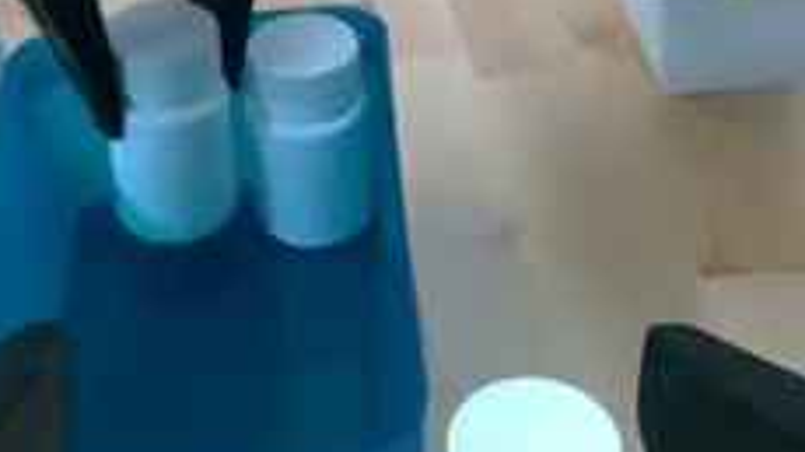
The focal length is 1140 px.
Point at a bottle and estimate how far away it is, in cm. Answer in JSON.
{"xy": [306, 82], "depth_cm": 34.6}
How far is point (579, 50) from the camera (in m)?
0.462
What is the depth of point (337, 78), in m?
0.347
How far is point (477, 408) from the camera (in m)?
0.245
